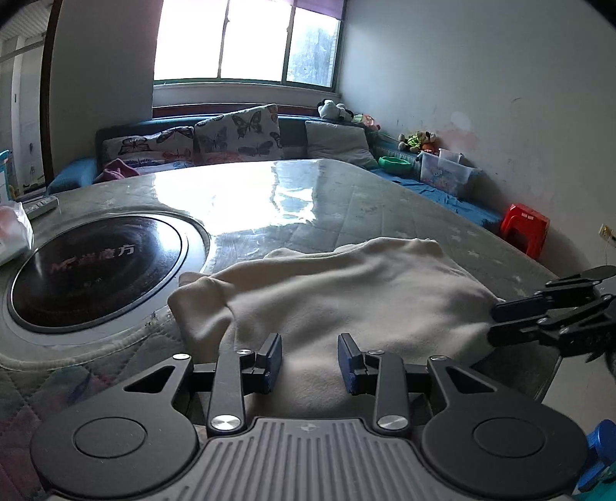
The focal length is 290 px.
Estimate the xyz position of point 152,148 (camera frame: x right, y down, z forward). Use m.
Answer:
(-0.969, -0.758, 1.472)

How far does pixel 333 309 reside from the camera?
19.3 cm

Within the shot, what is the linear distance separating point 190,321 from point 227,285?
45mm

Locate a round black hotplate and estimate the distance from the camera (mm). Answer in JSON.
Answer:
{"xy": [100, 270], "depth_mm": 245}

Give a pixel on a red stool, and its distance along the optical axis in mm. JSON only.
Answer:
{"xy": [526, 227], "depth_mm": 1409}

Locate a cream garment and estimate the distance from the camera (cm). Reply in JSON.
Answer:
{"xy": [339, 293], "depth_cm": 21.7}

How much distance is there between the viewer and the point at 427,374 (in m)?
0.09

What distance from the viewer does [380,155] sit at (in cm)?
242.2

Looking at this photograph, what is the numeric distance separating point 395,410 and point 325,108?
2.64m

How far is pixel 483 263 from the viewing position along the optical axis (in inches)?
13.61

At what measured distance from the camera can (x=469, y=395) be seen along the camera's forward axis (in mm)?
66

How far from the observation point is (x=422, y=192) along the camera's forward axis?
180.7 cm

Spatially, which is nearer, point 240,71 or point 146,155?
point 146,155

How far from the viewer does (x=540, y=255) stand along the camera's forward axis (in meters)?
1.58

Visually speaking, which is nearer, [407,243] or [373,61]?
[407,243]

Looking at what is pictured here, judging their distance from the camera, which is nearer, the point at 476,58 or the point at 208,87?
the point at 476,58

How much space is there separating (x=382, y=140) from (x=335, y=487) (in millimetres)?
2784

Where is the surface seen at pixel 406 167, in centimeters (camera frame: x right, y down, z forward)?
(77.9, -81.9, 208.9)

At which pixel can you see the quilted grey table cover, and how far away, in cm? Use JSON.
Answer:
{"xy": [385, 200], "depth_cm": 50.6}

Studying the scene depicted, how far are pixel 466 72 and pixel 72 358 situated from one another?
266.2cm

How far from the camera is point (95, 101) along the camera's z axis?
124.3 centimetres
